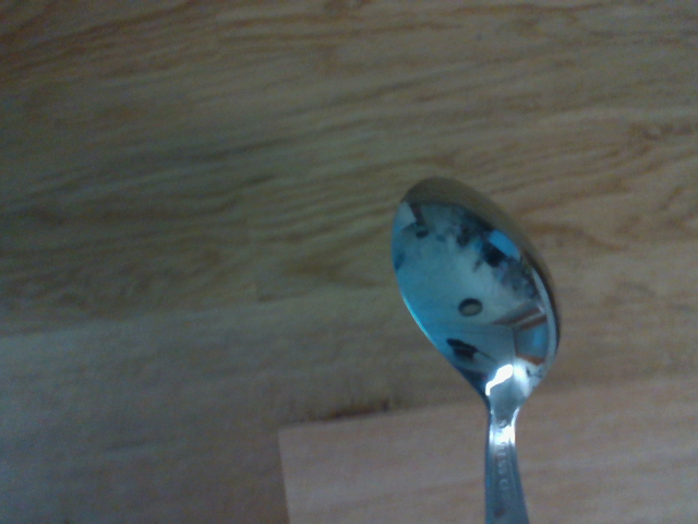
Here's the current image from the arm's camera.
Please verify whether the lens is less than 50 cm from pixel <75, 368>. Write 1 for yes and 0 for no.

1

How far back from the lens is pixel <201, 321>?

23.2 cm

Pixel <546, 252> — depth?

23.1 cm

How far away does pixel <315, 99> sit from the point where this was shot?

23.8 cm

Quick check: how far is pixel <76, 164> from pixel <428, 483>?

16.6 cm

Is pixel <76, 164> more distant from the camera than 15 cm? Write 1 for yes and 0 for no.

1

